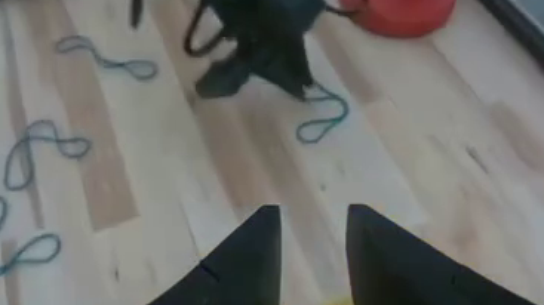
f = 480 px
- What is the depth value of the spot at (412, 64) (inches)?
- Roughly 22.6 inches.
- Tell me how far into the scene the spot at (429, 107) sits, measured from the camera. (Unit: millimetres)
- The camera is 542 millimetres from the spot at (429, 107).
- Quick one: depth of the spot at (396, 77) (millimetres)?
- 565 millimetres from the camera.
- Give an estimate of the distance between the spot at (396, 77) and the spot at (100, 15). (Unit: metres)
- 0.391 metres or so.
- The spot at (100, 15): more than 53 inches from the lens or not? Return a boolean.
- false
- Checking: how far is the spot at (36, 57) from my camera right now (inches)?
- The spot at (36, 57) sits about 23.4 inches away.
